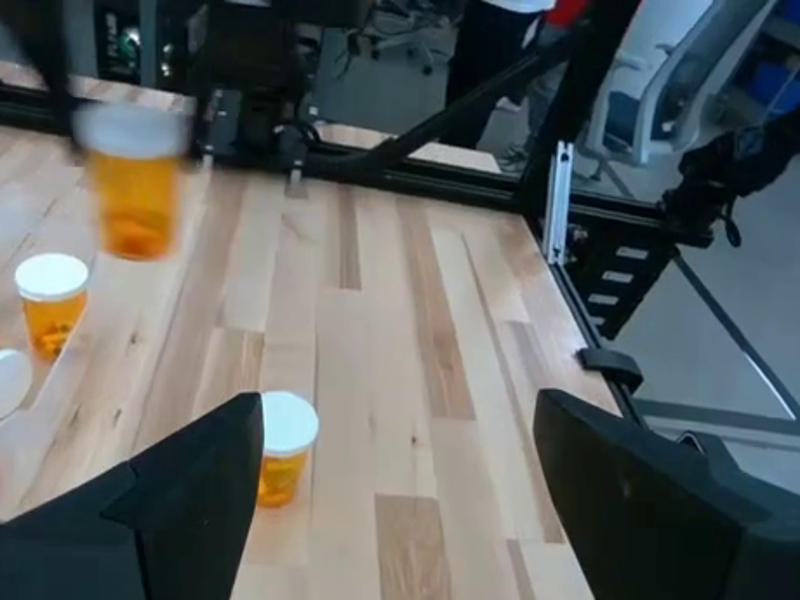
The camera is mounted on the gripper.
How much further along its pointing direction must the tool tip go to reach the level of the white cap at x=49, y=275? Still 26.9 centimeters.
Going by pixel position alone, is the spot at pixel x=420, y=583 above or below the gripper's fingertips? The spot at pixel x=420, y=583 appears below the gripper's fingertips in the photo.
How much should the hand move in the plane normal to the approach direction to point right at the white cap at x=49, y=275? Move the gripper 21.7 centimeters left and 4.7 centimeters down.
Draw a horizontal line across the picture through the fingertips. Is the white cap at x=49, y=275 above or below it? In the picture, the white cap at x=49, y=275 is above the fingertips.
